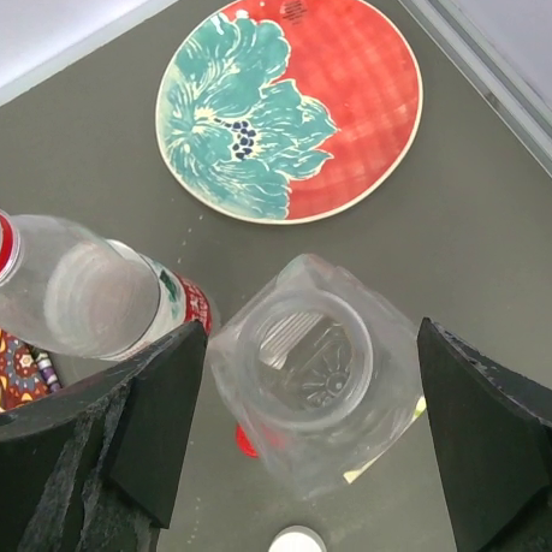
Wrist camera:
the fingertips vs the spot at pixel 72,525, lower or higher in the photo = Higher.
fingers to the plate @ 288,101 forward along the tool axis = 28 centimetres.
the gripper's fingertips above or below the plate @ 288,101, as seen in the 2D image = Below.
